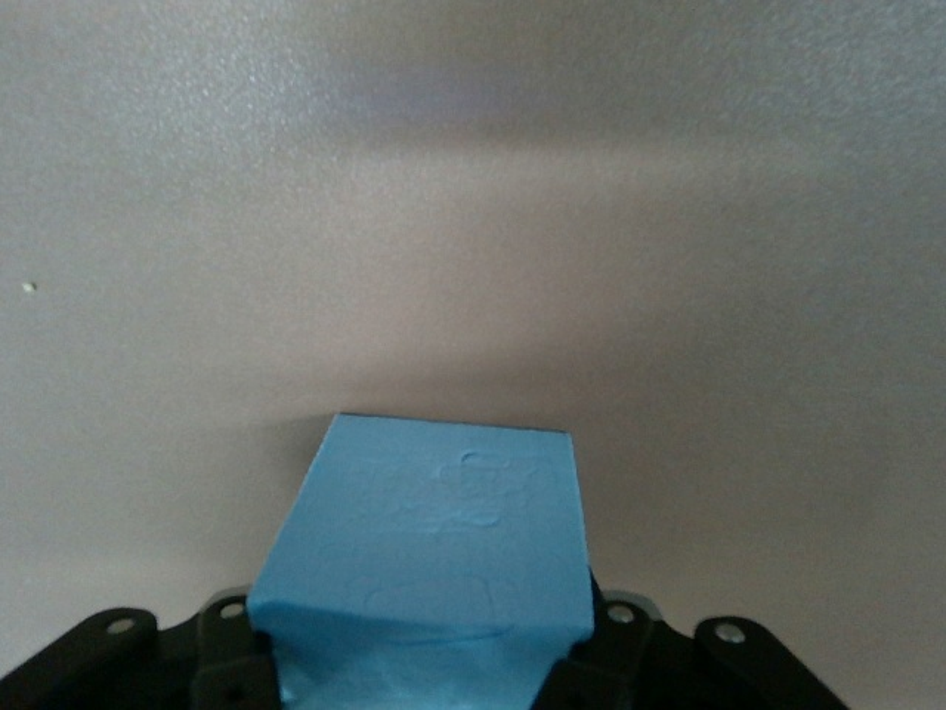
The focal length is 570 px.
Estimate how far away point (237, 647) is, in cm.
9.9
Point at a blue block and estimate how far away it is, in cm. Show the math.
Position in the image: (424, 580)
Endpoints: (265, 562), (587, 562)
Size in pixels = 587 − 265 = 322 px
Physical size ≈ 6.3 cm
Depth = focal length × physical size ÷ size in pixels = 570 × 6.3 ÷ 322 = 11.2 cm
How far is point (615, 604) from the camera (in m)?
0.117
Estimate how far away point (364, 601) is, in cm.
10.5
